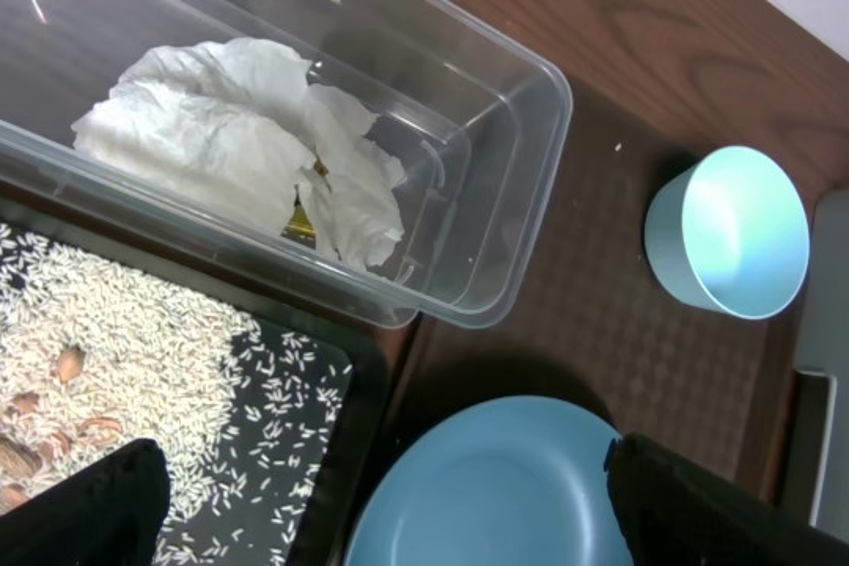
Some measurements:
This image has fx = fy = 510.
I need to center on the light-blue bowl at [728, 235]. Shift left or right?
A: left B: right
B
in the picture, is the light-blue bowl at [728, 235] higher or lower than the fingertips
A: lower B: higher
B
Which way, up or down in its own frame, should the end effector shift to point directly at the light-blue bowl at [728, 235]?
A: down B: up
A
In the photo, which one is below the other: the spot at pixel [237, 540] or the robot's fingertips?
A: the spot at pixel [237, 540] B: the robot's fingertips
A
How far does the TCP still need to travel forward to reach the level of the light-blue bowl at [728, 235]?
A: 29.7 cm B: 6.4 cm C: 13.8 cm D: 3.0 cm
A
